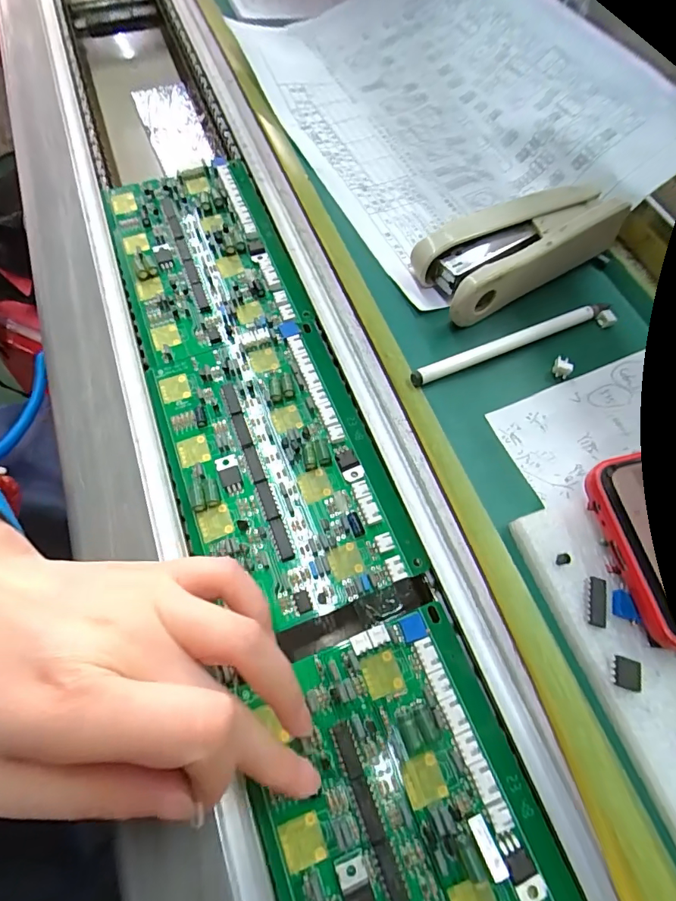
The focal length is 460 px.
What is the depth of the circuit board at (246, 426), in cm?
25.8
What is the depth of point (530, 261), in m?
0.245
